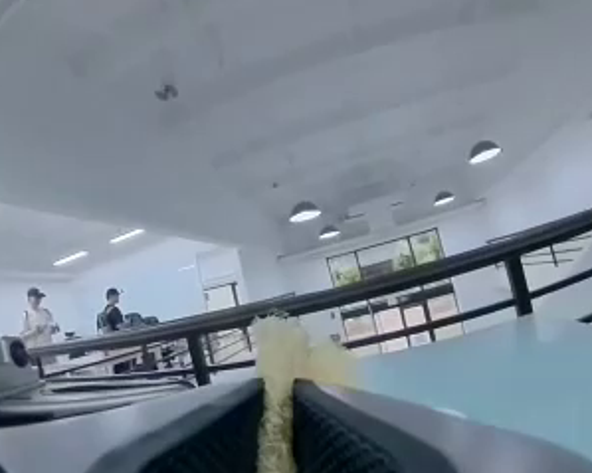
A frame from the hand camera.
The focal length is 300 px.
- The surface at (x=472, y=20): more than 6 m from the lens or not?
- No
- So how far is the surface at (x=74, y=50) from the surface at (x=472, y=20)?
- Somewhere around 4.67 m.
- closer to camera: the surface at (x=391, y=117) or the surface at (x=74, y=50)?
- The surface at (x=74, y=50) is nearer the lens.
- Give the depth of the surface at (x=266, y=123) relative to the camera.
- Its depth is about 4.54 m.
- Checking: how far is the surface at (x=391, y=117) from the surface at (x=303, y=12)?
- Best guess: 2.79 m.
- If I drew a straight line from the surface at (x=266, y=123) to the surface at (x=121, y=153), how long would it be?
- Roughly 2.28 m in a straight line.
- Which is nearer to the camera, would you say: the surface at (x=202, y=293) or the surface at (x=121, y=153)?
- The surface at (x=121, y=153) is nearer.
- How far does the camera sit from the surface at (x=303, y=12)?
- Roughly 2.68 m from the viewpoint.
